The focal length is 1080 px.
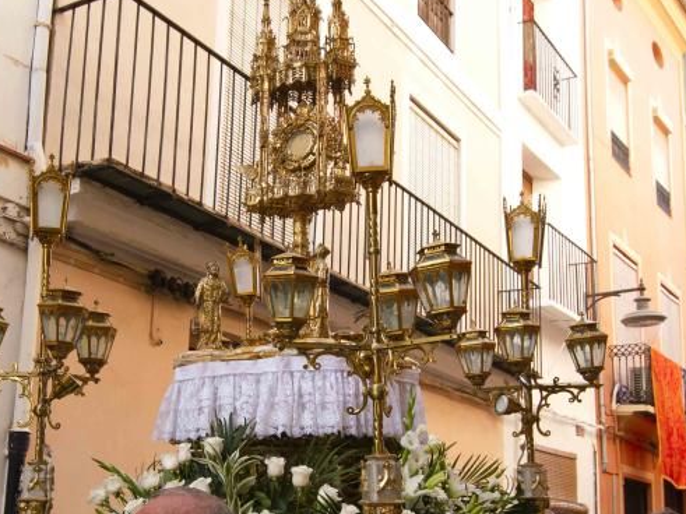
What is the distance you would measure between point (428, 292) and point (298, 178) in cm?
222

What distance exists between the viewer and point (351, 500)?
16.1 ft

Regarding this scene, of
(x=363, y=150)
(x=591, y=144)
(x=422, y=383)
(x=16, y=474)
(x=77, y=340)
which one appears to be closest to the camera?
(x=363, y=150)

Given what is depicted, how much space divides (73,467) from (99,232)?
1670 millimetres

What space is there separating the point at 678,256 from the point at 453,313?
1811 centimetres

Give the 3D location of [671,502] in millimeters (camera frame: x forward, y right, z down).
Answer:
(19929, 6043, 4523)

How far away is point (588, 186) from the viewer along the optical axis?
17.3m

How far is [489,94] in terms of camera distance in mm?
14974

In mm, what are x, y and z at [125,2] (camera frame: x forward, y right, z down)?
(8468, -1702, -1985)

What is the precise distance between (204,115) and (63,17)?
1.45 metres

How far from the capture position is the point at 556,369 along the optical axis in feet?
50.9

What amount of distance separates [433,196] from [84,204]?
6.30 m

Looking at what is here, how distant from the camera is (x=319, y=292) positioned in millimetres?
6376

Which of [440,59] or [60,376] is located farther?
[440,59]

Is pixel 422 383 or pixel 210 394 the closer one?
pixel 210 394

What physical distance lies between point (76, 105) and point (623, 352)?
39.8 ft

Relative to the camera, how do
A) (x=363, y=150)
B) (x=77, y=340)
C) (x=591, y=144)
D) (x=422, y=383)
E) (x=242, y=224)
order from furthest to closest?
1. (x=591, y=144)
2. (x=422, y=383)
3. (x=242, y=224)
4. (x=77, y=340)
5. (x=363, y=150)

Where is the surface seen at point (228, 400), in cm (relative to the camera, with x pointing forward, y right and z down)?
(556, -60, 74)

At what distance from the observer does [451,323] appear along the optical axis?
4.64 meters

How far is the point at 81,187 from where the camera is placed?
24.6 ft

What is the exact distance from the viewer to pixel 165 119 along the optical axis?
8644 mm

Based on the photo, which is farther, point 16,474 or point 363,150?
point 16,474

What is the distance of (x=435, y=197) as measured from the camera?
1315 cm
